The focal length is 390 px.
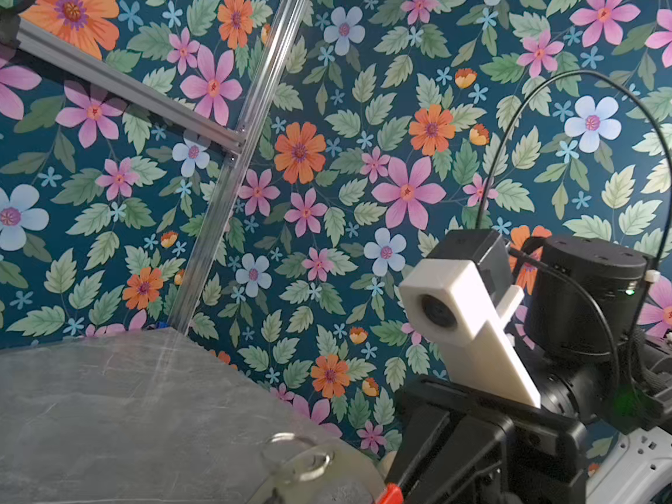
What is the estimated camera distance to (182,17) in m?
0.696

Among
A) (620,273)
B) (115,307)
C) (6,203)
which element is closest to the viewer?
(620,273)

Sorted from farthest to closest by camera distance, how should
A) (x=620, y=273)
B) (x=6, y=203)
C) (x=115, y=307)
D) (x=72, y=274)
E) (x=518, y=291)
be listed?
(x=115, y=307), (x=72, y=274), (x=6, y=203), (x=620, y=273), (x=518, y=291)

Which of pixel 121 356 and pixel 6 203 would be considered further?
pixel 121 356

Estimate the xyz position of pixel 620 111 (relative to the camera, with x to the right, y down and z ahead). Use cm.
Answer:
(47.2, -21.7, 61.2)

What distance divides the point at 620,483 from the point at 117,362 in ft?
2.441

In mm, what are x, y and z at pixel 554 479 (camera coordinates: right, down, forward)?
(102, 100, 161)

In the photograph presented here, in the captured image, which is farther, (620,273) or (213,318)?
(213,318)

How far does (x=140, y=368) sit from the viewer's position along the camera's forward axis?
0.705 m

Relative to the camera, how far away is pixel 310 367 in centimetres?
83.1

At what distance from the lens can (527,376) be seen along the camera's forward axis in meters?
0.183

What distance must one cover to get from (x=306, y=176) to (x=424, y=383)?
67.0cm

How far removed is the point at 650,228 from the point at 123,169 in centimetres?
87.0

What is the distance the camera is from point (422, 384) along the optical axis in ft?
0.734

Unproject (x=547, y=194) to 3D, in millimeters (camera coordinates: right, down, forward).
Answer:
(372, -94, 654)

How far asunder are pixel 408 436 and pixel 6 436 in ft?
1.691

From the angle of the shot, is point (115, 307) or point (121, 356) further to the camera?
point (115, 307)

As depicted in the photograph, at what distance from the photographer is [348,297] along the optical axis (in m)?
0.806

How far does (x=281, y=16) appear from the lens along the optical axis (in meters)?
0.855

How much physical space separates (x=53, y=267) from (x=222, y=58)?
1.422 feet

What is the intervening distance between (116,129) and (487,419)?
2.277 feet

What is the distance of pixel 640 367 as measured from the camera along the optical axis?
23.5cm

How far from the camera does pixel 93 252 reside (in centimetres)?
72.7
